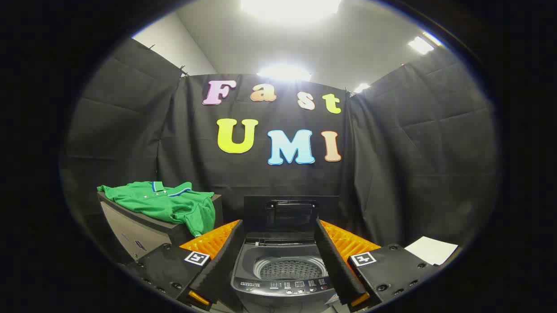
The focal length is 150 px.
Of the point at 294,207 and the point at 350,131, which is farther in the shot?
the point at 350,131

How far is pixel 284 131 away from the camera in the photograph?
1.188m

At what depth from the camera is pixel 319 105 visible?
131.6 centimetres

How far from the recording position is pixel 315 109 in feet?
4.239

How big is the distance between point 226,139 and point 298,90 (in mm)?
876

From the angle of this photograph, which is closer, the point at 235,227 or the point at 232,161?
the point at 235,227

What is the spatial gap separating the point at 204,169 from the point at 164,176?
340 millimetres

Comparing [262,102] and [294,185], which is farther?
[262,102]

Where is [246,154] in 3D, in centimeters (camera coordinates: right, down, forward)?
(-24.7, -2.3, 111.3)

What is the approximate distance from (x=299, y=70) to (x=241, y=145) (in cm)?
257.3

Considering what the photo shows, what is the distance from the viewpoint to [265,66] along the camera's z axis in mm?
2514

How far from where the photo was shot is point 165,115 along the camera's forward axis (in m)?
0.901

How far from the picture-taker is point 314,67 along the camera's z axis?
242.2cm

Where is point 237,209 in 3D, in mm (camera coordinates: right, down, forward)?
(-305, 444, 997)

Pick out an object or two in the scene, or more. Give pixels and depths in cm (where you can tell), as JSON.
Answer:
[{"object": "dark box", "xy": [140, 230]}, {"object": "grey top-loading washing machine", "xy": [282, 283]}, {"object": "green polo shirt", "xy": [164, 204], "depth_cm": 25.7}]

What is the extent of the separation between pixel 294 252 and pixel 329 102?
4.799 feet

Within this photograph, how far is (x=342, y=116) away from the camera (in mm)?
1325

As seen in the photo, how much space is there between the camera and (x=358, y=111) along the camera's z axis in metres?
1.270
